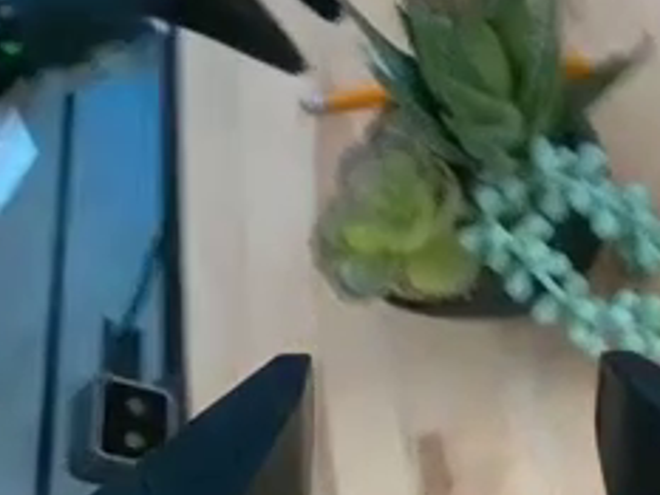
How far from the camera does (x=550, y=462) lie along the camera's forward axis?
0.322 metres

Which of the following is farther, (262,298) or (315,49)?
(315,49)

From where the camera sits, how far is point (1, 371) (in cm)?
257.3

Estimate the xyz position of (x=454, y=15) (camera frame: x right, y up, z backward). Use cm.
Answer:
(3.9, 7.2, -28.2)

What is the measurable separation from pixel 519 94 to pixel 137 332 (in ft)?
0.960

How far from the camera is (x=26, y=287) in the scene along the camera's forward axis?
2.634 metres

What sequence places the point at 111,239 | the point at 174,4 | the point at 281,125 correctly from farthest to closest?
the point at 111,239 → the point at 281,125 → the point at 174,4

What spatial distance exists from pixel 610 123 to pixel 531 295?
9.7 cm

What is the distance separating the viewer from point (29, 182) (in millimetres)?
2870

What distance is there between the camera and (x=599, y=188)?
0.924 ft

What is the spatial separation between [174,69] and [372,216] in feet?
1.153

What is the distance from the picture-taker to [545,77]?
0.284 metres

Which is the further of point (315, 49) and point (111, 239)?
point (111, 239)

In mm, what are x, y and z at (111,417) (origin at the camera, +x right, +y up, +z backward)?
(-103, -80, -443)

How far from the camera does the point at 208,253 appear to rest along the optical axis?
1.695 ft

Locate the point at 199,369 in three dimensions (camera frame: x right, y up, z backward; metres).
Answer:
(-0.067, -0.063, -0.485)

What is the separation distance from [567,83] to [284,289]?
0.210 meters

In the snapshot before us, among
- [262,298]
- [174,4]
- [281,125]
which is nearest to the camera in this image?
[174,4]

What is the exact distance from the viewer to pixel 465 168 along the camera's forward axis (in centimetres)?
29.5

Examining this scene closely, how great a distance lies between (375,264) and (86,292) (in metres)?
2.159

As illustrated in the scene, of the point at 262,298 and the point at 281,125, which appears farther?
the point at 281,125

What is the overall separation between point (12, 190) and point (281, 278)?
2.655 metres

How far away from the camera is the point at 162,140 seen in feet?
1.967
